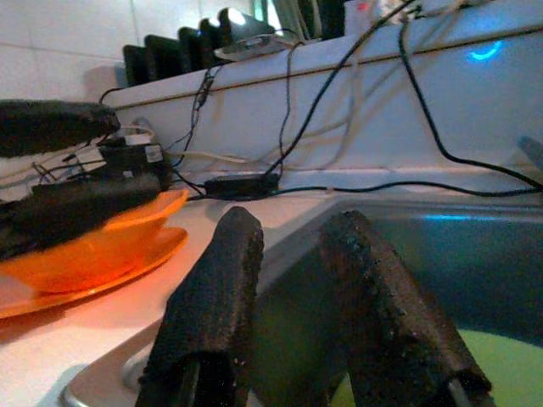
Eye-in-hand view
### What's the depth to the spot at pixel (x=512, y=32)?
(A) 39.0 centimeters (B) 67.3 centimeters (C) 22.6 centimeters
A

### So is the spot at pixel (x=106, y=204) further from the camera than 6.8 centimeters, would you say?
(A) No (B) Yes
B

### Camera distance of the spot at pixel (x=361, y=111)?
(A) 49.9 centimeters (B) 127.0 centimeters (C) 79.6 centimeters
A

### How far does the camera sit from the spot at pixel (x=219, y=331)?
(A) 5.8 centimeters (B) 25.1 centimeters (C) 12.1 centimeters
A

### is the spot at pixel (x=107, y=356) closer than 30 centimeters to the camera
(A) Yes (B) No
A

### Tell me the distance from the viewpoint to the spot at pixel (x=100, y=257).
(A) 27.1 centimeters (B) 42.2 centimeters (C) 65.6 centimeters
A

